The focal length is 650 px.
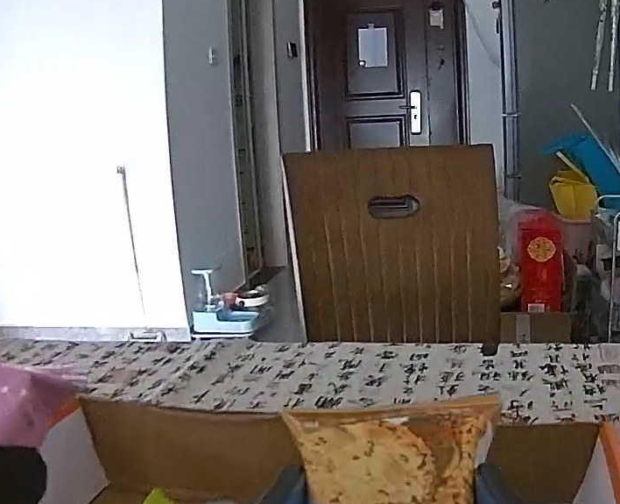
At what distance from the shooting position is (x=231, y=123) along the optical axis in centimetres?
355.8

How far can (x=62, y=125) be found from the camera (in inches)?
113.73

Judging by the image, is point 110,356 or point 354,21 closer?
point 110,356

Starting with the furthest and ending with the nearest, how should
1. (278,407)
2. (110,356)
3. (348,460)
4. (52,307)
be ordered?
(52,307)
(110,356)
(278,407)
(348,460)

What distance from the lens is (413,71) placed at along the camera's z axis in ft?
15.105

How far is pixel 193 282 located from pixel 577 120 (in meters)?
1.927

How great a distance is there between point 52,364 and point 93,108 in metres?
2.402

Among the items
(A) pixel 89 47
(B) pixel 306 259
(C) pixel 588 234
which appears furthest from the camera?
(A) pixel 89 47

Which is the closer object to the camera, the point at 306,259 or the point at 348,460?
the point at 348,460

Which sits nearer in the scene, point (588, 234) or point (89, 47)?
point (588, 234)

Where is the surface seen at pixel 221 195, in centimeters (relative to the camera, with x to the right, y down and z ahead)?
(-46.7, -30.1, 340.5)

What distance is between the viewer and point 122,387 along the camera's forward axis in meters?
0.600

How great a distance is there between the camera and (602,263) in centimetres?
203.9

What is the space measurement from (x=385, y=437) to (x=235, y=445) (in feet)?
0.872

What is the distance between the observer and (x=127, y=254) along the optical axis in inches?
116.01

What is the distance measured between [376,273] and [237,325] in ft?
5.949

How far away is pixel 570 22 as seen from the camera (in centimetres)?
269.6

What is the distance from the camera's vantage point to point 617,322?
189.0cm

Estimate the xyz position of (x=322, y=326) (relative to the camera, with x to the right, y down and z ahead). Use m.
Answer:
(0.023, 0.136, 1.190)

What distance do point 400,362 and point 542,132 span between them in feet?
8.333

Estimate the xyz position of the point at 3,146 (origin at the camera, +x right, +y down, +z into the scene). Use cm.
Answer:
(-153.7, -55.3, 299.4)

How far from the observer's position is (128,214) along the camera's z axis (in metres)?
2.904

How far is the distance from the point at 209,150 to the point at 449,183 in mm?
2223
